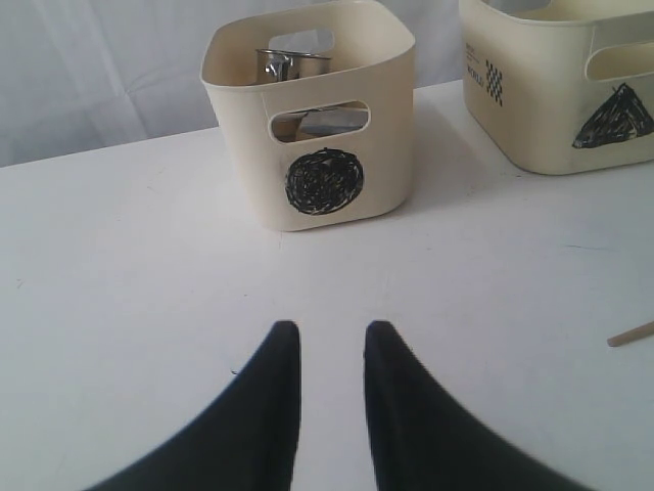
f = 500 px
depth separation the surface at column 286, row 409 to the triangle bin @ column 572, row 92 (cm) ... 31.3
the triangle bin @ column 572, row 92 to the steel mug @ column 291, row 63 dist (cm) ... 26.0
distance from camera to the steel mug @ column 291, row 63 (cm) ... 50.8
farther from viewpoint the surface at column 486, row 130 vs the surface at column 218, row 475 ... surface at column 486, row 130
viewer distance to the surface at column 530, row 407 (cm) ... 29.0
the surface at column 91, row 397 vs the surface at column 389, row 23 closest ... surface at column 91, row 397
